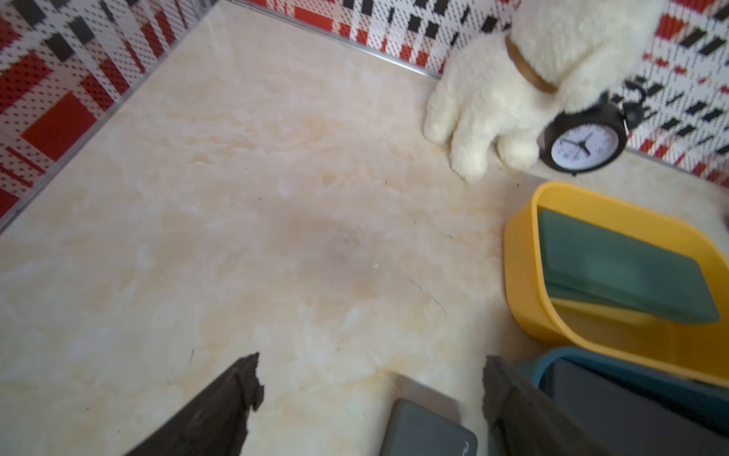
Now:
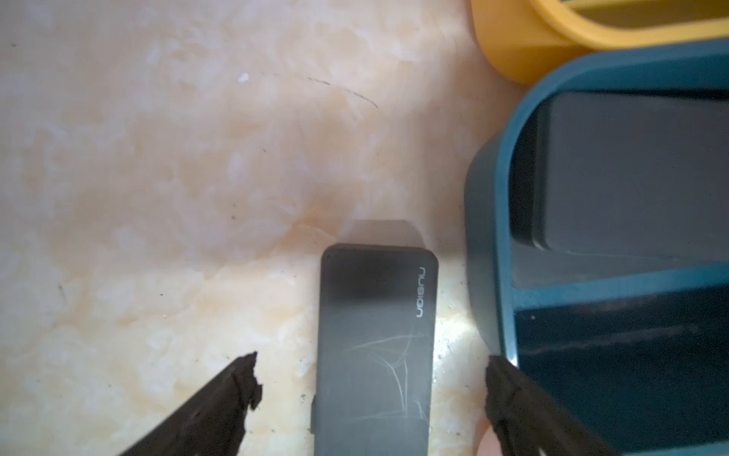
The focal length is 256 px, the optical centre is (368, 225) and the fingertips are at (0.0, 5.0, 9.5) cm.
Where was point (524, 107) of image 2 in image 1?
[544, 359]
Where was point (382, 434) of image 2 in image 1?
out of view
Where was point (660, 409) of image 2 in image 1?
out of view
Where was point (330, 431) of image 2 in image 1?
out of view
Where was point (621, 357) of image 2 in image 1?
out of view
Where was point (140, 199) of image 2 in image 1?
[284, 311]
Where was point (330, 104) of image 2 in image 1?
[419, 300]
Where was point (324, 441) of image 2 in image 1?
out of view
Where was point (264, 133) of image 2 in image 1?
[376, 301]
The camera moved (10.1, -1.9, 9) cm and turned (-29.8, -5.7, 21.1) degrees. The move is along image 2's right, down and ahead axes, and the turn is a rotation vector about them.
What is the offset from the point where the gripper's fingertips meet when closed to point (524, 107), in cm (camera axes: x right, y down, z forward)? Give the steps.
Same point in image 1: (544, 359)
Lens distortion: small
Without the rotation = (544, 359) rotated by (29.8, 5.7, -21.1) degrees = (585, 147)
Shift in x = 585 − 524 = 61 px
Pixels from centre = 585 − 368 = 217 px
Depth = (focal length × move right − pixels from centre × move ahead) ÷ shift = (256 × 10.1 − 217 × 9) ÷ 61 = (2585.6 − 1953) ÷ 61 = 632.6 ÷ 61 = 10.4 cm
Right of the camera ≈ 6.3 cm
Down from the camera ≈ -4.5 cm
Offset = (right, down, depth) − fingertips = (6.3, -4.5, 10.4) − (0.0, 5.0, 9.5) = (6.3, -9.5, 0.9) cm
Between the fingers? no
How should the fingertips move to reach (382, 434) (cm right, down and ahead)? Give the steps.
Same point in image 1: out of view, so can't triangulate
Estimated depth ≈ 14.9 cm
Right of the camera ≈ 0.8 cm
Down from the camera ≈ 11.4 cm
Offset = (right, down, depth) − fingertips = (0.8, 11.4, 14.9) − (0.0, 5.0, 9.5) = (0.8, 6.4, 5.4) cm
Between the fingers? no
